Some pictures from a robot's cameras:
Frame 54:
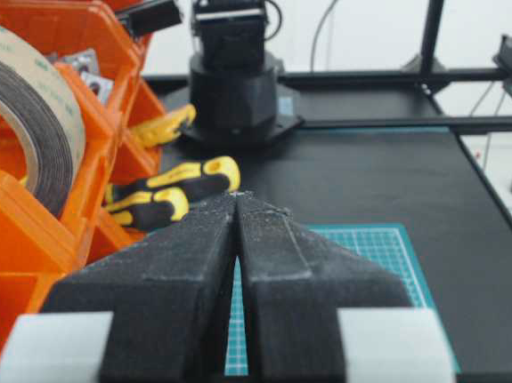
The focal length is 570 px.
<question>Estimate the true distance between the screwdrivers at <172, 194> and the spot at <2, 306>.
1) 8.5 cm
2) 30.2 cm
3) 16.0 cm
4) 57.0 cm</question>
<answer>3</answer>
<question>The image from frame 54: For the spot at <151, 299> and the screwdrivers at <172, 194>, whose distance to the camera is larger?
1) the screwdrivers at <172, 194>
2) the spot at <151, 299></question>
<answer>1</answer>
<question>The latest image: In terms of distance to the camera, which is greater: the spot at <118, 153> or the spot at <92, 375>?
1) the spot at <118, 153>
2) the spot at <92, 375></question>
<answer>1</answer>
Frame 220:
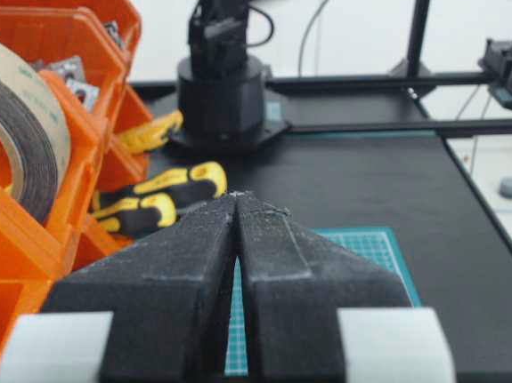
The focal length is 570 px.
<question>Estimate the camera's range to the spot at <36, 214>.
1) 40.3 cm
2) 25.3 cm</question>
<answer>2</answer>
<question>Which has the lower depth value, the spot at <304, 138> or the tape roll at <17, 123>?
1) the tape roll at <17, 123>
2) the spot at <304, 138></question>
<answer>1</answer>
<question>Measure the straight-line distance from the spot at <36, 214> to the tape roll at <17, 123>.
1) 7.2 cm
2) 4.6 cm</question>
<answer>2</answer>
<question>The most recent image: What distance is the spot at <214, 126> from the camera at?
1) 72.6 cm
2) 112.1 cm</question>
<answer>1</answer>
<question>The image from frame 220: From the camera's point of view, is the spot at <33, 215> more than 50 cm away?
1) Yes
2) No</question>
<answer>2</answer>
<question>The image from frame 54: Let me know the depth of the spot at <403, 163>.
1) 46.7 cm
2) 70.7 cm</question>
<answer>2</answer>
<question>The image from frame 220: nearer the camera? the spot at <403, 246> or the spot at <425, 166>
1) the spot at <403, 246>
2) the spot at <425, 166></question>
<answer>1</answer>
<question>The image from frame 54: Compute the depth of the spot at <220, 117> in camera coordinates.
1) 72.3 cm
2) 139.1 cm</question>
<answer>1</answer>
